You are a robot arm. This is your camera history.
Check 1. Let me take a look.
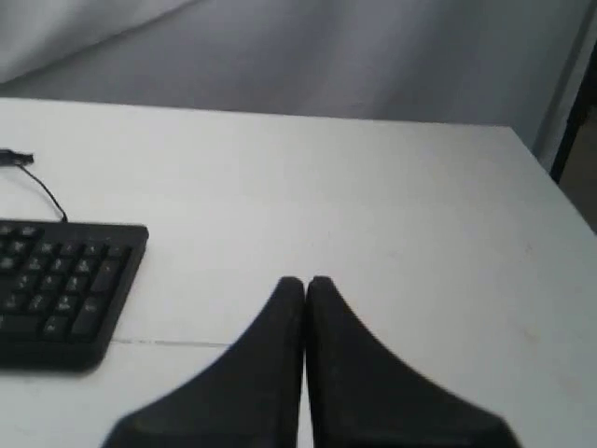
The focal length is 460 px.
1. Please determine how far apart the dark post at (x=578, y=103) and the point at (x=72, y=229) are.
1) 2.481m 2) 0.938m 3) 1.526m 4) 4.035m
2
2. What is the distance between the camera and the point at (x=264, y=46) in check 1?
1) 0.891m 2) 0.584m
1
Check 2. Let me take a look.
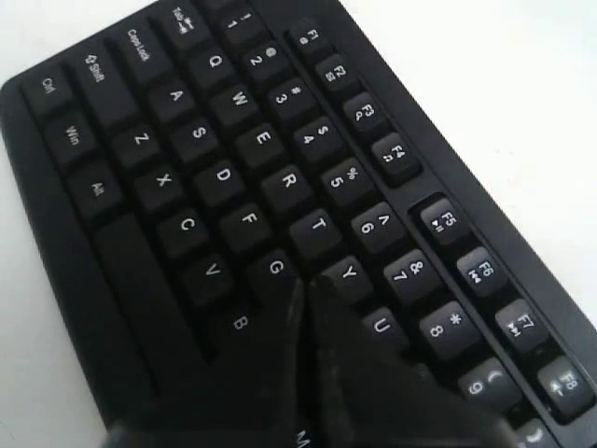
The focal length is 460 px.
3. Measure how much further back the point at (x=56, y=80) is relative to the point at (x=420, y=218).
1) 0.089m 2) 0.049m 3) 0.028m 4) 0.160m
3
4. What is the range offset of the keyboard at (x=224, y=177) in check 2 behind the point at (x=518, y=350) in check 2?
0.024m
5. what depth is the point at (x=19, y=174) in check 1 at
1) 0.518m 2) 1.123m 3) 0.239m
1
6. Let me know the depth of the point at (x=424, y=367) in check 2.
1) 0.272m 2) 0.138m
2
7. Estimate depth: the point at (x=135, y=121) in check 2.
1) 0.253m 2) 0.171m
2
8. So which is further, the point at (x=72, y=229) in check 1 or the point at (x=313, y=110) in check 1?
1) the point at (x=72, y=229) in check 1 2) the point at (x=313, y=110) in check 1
2
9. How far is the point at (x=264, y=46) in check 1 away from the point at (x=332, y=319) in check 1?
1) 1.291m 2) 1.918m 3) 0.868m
3
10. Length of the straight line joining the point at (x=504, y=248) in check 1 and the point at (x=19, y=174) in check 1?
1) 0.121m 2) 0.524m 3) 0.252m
2
